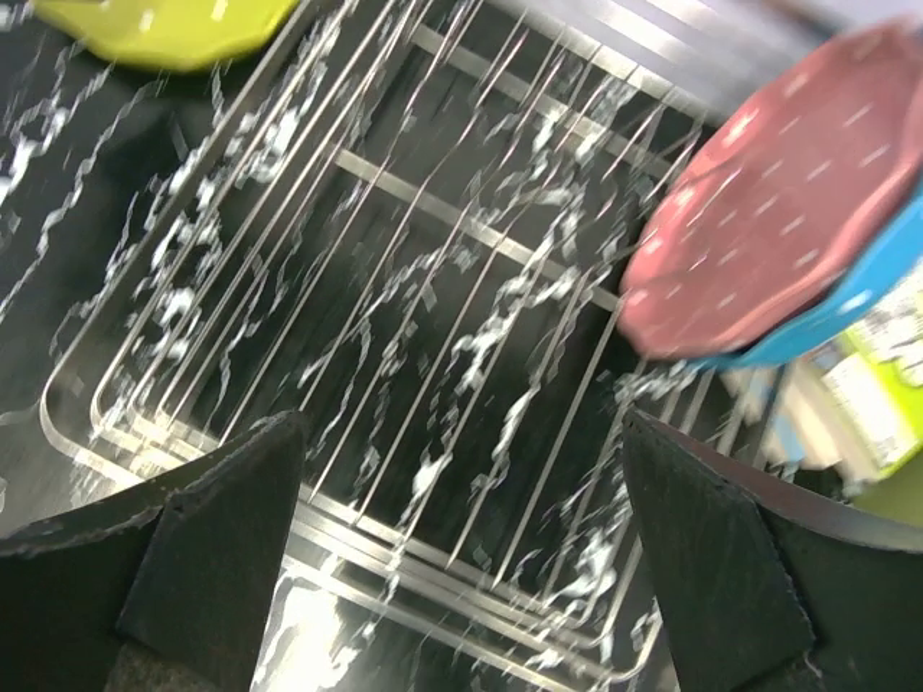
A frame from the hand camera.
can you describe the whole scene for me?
a silvery wire rack takes up most of the view, sitting on a shiny black surface with white veins. a pink dish and a blue one lean together on the right, with some blurry white and lime-green things behind them, and part of a yellow-green item shows at the top left. two dark gripper fingers poke in from the bottom corners.
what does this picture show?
a close-up, angled view of a metal wire rack on a dark marbled surface, with a pink dish and a blue one stacked at the right and the dark gripper fingers at the bottom.
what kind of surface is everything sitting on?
it's a glossy black surface with white marble-like veins.
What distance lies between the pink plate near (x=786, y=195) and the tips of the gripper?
0.243 m
